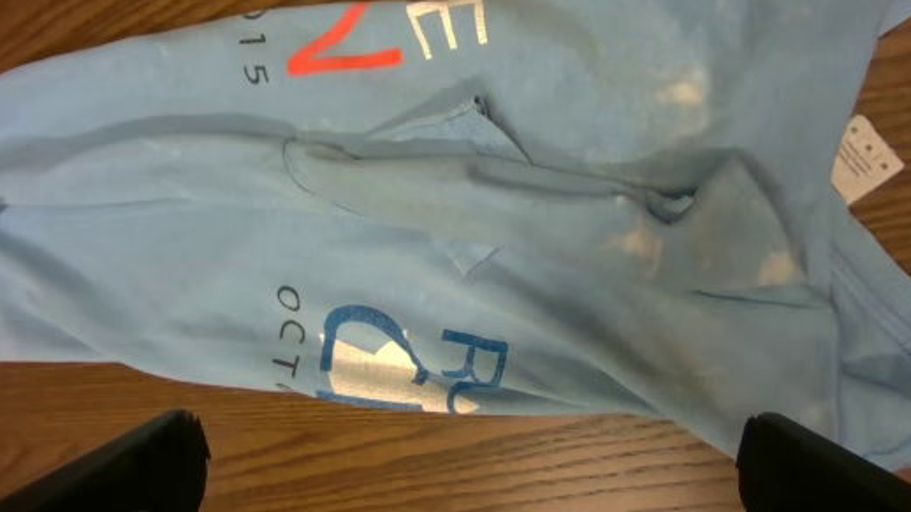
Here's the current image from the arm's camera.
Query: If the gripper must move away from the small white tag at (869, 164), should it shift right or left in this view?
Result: Left
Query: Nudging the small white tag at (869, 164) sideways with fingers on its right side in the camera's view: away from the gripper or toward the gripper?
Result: Toward the gripper
